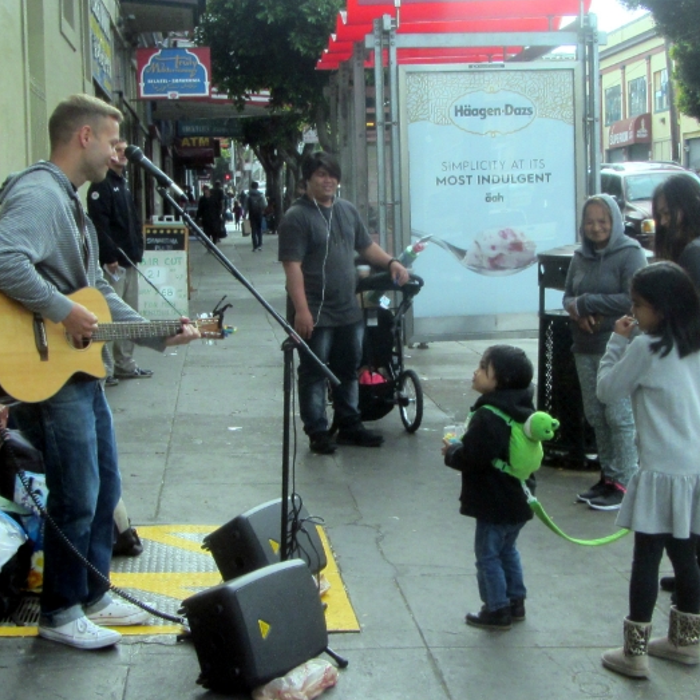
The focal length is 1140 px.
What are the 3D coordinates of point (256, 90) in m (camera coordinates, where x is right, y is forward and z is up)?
(-2.01, 24.51, 5.58)

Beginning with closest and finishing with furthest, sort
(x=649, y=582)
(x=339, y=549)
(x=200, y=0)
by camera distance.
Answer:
1. (x=649, y=582)
2. (x=339, y=549)
3. (x=200, y=0)

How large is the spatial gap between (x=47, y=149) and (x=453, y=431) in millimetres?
6661

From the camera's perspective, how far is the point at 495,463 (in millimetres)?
4281

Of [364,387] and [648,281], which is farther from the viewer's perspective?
[364,387]

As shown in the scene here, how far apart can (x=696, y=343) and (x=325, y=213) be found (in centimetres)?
359

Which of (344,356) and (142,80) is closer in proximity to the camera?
(344,356)

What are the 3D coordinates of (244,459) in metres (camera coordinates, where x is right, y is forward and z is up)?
(-0.67, 7.22, -0.69)

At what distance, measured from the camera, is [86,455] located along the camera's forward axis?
13.4 ft

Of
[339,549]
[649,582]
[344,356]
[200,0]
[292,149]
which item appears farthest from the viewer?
[292,149]

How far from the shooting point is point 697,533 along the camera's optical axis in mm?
4053

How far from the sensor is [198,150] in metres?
44.9

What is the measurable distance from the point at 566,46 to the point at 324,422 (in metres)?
3.95

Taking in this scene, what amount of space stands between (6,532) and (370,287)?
12.0 ft

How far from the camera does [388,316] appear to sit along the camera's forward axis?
7857 mm

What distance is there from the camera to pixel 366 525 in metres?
5.85

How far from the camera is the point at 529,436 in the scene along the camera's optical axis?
165 inches

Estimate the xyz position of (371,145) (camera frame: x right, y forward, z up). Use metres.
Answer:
(0.23, 12.31, 2.21)

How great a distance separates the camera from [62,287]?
161 inches

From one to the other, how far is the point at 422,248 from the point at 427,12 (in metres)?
2.92

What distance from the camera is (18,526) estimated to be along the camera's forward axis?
14.7 ft

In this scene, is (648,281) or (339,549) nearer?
(648,281)

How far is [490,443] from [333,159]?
3.23 meters
